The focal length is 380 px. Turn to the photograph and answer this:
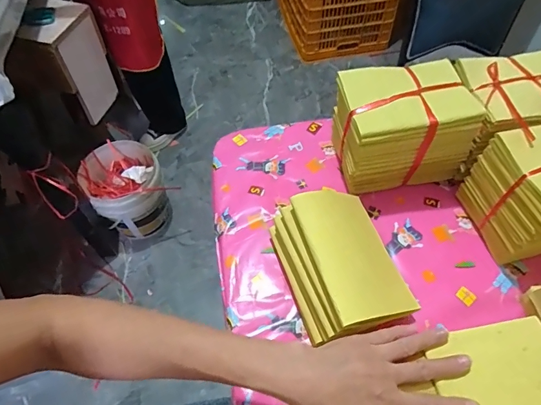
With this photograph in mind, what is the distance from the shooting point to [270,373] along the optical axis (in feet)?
1.055

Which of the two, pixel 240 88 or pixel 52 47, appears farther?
pixel 240 88

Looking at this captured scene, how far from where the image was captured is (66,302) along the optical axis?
0.333 m

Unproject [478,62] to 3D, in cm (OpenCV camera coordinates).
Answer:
(28.0, -18.8, 51.8)

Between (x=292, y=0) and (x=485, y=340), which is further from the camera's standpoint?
(x=292, y=0)

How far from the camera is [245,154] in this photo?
612 millimetres

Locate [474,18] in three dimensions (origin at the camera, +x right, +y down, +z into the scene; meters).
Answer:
(0.590, -0.534, 1.113)

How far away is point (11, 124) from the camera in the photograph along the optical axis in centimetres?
106.7

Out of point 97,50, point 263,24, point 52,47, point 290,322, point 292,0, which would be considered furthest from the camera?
point 263,24

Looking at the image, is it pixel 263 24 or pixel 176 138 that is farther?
pixel 263 24

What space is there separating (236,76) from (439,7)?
973 mm

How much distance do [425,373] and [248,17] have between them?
200.0 cm

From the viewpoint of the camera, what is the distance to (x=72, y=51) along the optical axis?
3.652 feet

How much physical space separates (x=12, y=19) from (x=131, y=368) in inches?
44.68

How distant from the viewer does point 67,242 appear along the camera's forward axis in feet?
4.232

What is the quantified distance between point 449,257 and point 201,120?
1.353 meters

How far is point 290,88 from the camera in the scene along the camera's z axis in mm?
1756

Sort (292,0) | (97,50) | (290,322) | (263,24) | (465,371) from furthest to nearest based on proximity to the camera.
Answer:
(263,24), (292,0), (97,50), (290,322), (465,371)

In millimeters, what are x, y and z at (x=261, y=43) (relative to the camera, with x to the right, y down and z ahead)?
(-45, -813, 1963)

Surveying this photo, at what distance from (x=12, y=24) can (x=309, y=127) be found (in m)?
0.960

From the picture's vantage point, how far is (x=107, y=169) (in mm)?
1282

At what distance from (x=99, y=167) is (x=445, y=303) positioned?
3.764ft

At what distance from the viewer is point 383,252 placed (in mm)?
475
